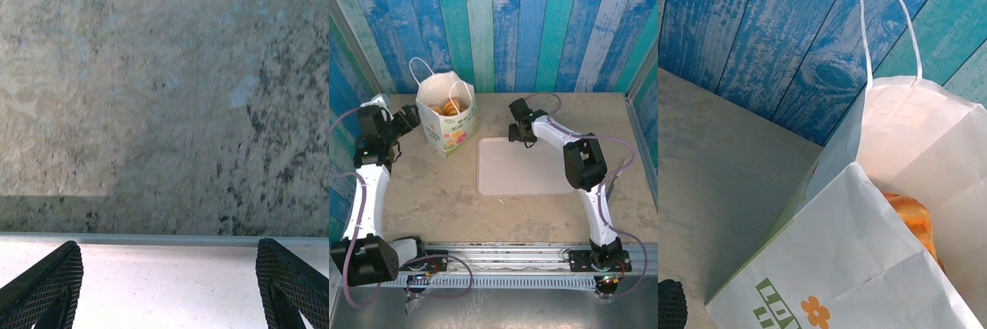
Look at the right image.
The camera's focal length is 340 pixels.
What's the horizontal offset of the fake bread at (x=911, y=217) from the tool tip in this view?
Options: left by 6.4 cm | right by 6.4 cm
right by 6.4 cm
How far ahead, along the approach direction, is the fake bread at (x=911, y=217) from the gripper fingers?
Options: 9.9 cm | 17.5 cm | 54.4 cm | 30.9 cm
17.5 cm
